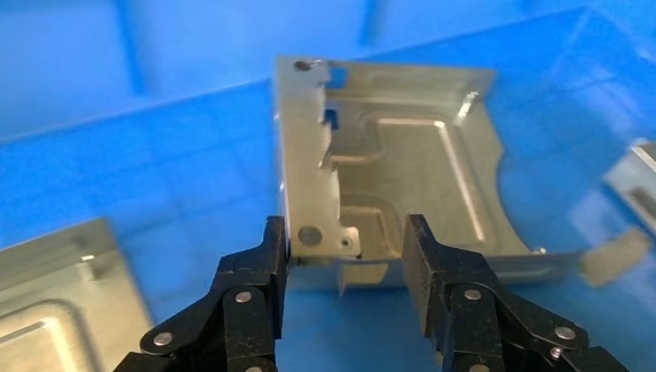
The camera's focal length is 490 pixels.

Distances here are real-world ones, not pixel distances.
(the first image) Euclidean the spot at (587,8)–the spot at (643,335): 22.8 cm
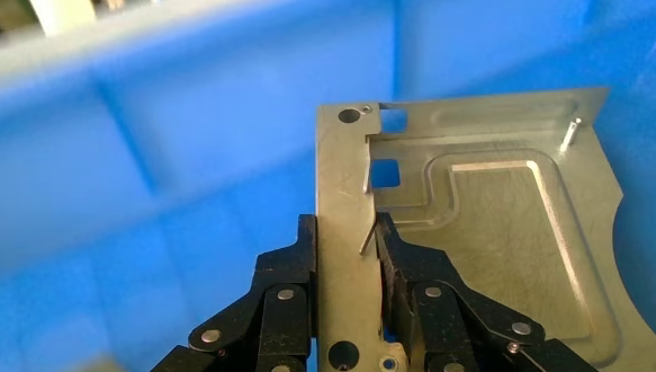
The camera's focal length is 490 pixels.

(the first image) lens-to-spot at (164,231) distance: 19.1 cm
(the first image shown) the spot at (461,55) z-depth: 28.2 cm
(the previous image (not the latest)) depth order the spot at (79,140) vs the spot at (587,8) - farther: the spot at (587,8)
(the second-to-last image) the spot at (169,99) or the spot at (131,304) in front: the spot at (131,304)
